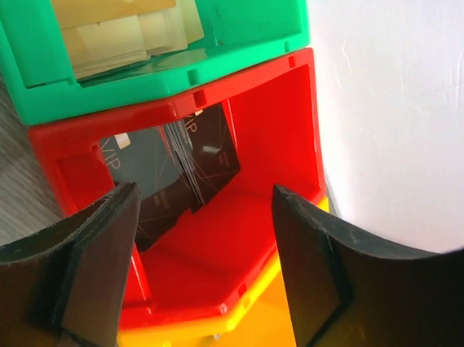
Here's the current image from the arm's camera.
Prompt: Tell me how far the end effector's fingertips are from the red basket @ (192, 277). A rough figure will do.
Response: 71 mm

